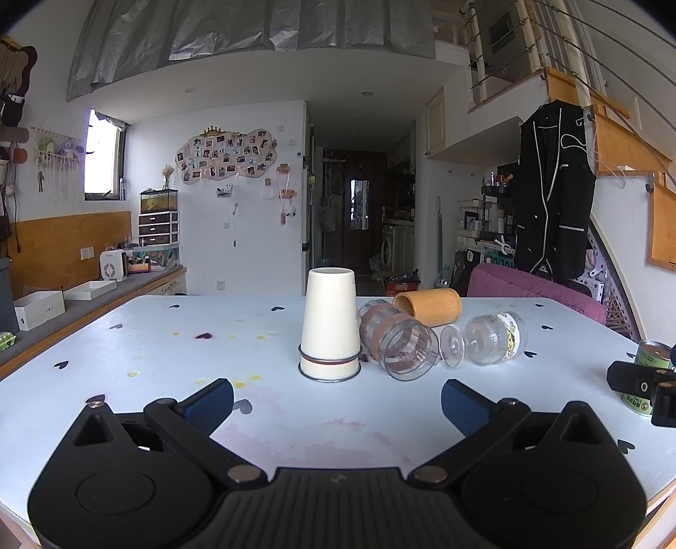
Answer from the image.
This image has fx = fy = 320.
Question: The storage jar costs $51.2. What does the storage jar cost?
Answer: $51.2

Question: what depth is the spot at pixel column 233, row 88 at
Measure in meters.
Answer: The distance between the lens and the spot at pixel column 233, row 88 is 1.82 m.

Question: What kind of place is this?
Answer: It is a home interior with a high ceiling and a staircase on the right.

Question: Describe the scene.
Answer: A gripper with two blue-padded fingers faces a pale table holding a tall white tapered container, some clear vessels, a tan cylinder and a green can. Behind it are a photo display on a white wall, a window, a hallway and a staircase with a dark garment hanging beside it.

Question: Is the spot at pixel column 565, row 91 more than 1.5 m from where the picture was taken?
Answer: No.

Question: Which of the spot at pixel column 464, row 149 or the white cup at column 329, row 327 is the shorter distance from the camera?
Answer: In the depth comparison of the spot at pixel column 464, row 149 and the white cup at column 329, row 327, the closer one is the white cup at column 329, row 327.

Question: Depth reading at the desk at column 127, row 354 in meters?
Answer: Seen from the camera, the desk at column 127, row 354 lies at a depth of 0.41 m.

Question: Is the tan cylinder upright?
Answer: No, it is lying on its side.

